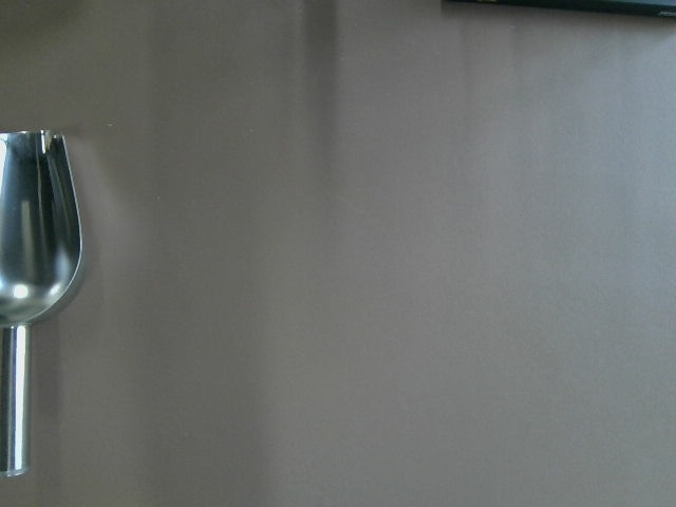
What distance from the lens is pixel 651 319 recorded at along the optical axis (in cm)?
37.5

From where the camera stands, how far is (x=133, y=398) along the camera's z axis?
364mm

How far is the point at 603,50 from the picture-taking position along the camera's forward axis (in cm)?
38.1

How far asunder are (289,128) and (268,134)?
0.017 metres

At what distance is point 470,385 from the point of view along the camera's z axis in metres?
0.371

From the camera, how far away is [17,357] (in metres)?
0.352

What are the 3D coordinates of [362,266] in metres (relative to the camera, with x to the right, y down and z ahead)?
(0.018, 0.011, 0.371)

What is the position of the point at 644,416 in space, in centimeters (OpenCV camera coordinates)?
(23.4, 12.6, 37.3)

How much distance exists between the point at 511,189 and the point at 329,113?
15.2 cm

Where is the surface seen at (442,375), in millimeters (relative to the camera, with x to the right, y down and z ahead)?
(78, 94, 370)

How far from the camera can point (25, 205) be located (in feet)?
1.160

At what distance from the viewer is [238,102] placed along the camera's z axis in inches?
14.66

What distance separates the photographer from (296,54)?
0.375 metres

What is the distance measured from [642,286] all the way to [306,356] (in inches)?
10.39

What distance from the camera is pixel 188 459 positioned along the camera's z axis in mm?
363

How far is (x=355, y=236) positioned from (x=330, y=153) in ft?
0.216

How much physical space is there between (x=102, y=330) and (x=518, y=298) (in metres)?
0.314

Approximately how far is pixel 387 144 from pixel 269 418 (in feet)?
0.742
